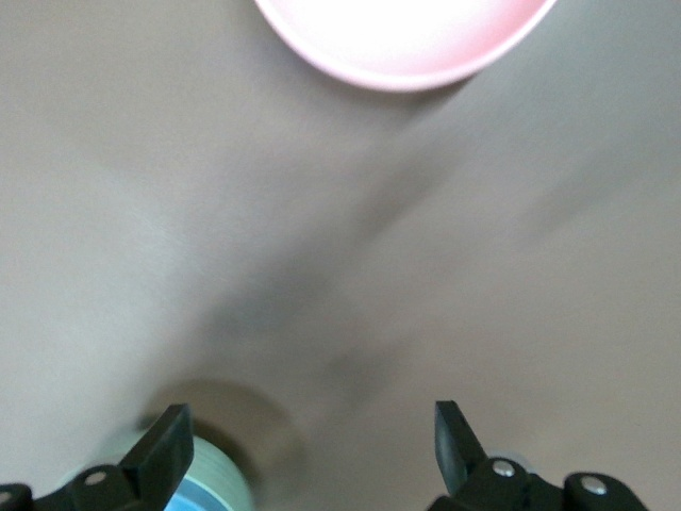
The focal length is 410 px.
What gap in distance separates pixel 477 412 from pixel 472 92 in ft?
0.682

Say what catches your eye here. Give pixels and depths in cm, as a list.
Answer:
- green bowl (217, 467): 27.7 cm

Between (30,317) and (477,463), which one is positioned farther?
(30,317)

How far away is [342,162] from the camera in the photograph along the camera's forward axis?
23.2 cm

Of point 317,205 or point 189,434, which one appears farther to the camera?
point 317,205

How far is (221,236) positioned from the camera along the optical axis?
25.4 cm

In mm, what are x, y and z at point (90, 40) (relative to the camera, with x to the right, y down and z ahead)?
(-137, -117, 221)

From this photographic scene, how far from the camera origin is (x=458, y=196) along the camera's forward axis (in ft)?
0.769

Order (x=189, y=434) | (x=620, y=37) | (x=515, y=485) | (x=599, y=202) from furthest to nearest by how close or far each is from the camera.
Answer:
(x=599, y=202) → (x=620, y=37) → (x=189, y=434) → (x=515, y=485)

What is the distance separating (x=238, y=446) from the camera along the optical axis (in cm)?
31.3

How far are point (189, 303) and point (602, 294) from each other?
0.260 meters

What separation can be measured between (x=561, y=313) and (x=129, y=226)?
27.5 cm

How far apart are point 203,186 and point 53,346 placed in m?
0.171

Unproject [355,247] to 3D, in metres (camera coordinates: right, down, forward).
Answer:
(0.008, -0.006, 0.250)

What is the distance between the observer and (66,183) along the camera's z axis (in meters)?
0.250

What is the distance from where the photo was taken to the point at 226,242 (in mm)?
255

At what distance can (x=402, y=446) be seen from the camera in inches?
11.79

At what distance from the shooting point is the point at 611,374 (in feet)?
0.870
